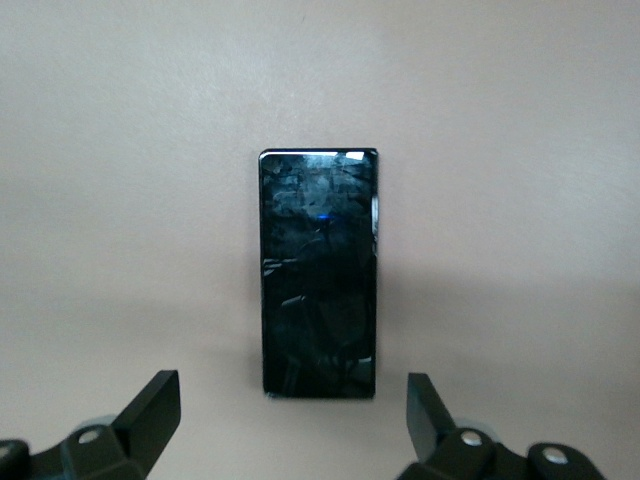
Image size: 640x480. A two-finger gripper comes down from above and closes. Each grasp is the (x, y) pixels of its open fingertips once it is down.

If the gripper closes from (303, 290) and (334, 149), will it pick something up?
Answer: No

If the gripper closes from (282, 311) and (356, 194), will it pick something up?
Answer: No

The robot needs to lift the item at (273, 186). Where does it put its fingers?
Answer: [[247, 274], [390, 273]]

